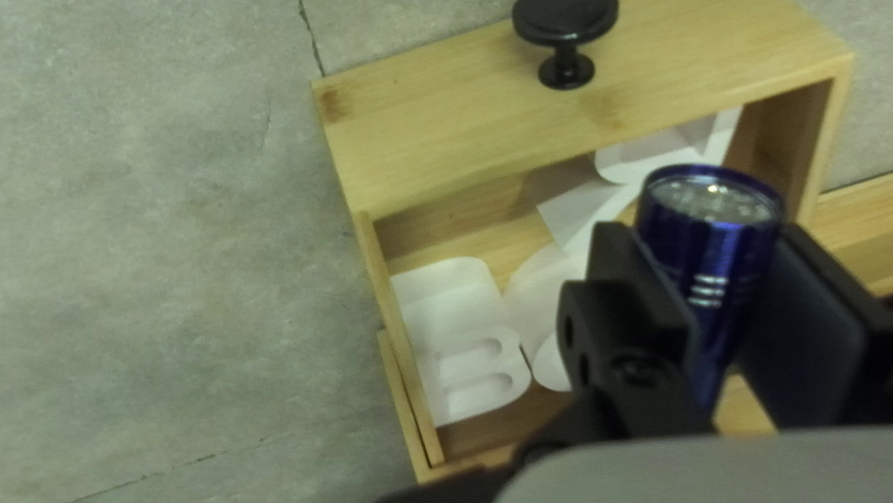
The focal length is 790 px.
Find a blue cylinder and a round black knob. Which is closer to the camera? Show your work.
Blue cylinder: pixel (711, 210), depth ≈ 15.1 cm
Round black knob: pixel (568, 10), depth ≈ 22.8 cm
Compare the depths: 15.1 < 22.8
Answer: blue cylinder
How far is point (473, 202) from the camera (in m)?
0.325
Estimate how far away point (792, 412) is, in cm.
13.7
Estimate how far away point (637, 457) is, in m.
0.079
